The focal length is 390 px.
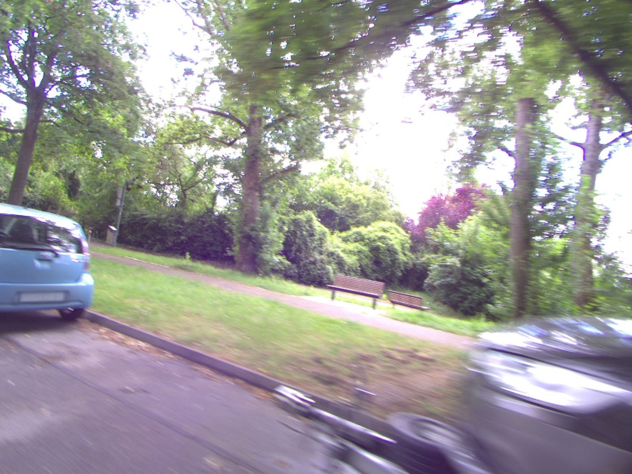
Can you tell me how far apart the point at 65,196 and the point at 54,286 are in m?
32.9

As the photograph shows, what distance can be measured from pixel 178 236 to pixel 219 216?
8.90 ft

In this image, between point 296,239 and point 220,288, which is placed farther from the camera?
point 296,239

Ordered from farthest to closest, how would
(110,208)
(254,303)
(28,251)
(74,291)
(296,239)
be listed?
(110,208), (296,239), (254,303), (74,291), (28,251)

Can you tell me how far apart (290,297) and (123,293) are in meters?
5.13

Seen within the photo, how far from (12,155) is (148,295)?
530 inches

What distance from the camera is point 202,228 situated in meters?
22.9

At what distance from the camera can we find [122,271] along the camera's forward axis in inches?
418

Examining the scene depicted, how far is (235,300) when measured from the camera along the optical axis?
826 cm

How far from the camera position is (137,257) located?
1557cm

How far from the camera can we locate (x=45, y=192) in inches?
1026

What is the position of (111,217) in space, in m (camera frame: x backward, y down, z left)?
(-23.76, -1.18, 12.91)

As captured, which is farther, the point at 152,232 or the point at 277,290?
the point at 152,232

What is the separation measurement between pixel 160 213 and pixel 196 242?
2979 mm

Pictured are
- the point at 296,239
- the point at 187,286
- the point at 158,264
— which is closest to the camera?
the point at 187,286

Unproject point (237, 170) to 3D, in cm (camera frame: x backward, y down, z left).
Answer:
(-2057, -340, 428)

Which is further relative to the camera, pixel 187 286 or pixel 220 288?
pixel 220 288

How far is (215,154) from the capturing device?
84.0 ft

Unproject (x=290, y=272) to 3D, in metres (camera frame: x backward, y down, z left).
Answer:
(-21.15, 1.87, 1.49)

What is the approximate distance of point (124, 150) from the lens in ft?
41.8

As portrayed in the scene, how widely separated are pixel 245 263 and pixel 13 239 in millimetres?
10165

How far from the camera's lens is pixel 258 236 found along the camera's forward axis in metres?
15.2

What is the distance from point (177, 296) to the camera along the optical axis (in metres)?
7.65
